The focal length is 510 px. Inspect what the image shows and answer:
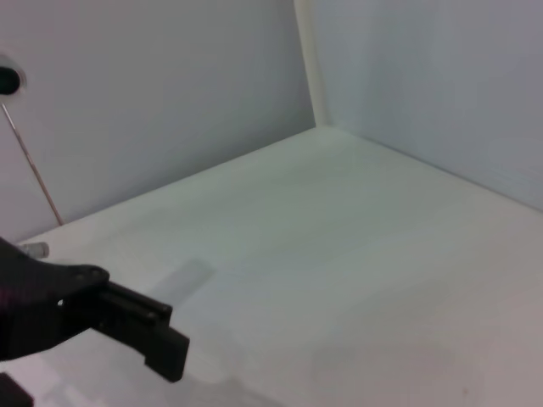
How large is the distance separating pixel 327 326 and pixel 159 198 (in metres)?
0.340

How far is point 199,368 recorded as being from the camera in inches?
15.42

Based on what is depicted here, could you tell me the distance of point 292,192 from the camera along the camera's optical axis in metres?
0.605

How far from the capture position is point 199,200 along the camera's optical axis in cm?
64.1

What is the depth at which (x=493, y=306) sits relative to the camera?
0.387m

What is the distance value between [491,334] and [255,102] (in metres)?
0.431

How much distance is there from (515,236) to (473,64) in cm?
15.4

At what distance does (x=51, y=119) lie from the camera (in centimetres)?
56.8

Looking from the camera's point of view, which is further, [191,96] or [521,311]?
[191,96]

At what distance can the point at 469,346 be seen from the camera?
35.9 cm

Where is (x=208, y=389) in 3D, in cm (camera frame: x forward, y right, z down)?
(37.2, -5.0, 13.3)

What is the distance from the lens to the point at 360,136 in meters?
0.673

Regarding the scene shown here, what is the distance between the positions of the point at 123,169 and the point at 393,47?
1.127 ft

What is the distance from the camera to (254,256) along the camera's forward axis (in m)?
0.507

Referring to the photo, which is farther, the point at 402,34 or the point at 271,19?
the point at 271,19

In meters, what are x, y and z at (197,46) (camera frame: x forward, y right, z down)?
(0.616, -0.095, -0.190)

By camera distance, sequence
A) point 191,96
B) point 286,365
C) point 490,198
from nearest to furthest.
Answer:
1. point 286,365
2. point 490,198
3. point 191,96

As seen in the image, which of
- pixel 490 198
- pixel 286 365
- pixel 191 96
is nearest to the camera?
pixel 286 365

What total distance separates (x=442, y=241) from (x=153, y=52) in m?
0.381

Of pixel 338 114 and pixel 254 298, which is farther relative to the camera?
pixel 338 114

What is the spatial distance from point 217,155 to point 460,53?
340 millimetres

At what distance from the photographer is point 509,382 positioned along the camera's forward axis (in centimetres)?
32.8

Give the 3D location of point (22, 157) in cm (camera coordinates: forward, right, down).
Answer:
(56.8, -27.9, -5.2)
